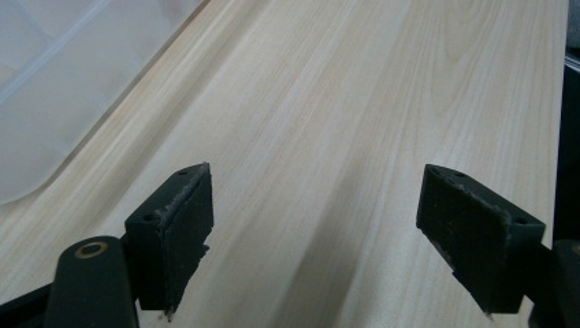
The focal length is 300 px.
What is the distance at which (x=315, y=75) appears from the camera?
0.546 feet

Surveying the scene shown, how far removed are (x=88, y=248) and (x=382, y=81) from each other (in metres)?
0.158

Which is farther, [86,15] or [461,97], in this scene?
[461,97]

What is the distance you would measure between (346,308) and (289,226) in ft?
0.133

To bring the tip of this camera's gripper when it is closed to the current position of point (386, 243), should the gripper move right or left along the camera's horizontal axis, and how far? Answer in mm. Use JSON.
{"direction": "right", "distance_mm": 33}

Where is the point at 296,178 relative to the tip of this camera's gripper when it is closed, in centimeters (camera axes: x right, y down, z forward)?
(-0.7, 0.0, 2.8)

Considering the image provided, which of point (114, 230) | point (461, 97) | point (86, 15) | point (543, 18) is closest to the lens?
point (86, 15)

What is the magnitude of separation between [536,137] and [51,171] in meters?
0.243

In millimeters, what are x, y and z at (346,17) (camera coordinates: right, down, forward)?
(37, -93, 188)

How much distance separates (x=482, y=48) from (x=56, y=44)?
22.4 centimetres

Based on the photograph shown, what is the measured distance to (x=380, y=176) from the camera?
146mm

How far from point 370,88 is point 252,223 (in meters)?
0.100

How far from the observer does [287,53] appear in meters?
0.171

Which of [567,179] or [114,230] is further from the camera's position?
[567,179]

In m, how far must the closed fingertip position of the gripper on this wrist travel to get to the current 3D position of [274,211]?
0.031

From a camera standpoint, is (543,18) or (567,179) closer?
(543,18)

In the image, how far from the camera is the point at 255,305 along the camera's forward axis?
118 millimetres

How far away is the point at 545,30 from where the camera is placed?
0.661ft

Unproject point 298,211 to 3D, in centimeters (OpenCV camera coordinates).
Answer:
(0.5, 2.2, 13.5)

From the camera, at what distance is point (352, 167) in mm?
146

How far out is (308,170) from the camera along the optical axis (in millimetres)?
143

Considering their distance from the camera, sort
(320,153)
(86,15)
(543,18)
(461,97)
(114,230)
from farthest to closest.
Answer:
1. (543,18)
2. (461,97)
3. (320,153)
4. (114,230)
5. (86,15)

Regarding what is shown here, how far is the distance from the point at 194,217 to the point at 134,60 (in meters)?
0.096

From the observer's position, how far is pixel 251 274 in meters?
0.122

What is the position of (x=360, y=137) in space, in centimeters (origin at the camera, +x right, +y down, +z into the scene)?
(3.7, -1.3, 15.3)

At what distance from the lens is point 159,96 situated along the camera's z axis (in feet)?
0.497

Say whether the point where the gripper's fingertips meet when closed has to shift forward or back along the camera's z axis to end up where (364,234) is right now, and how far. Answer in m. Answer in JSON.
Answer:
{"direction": "forward", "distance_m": 0.021}
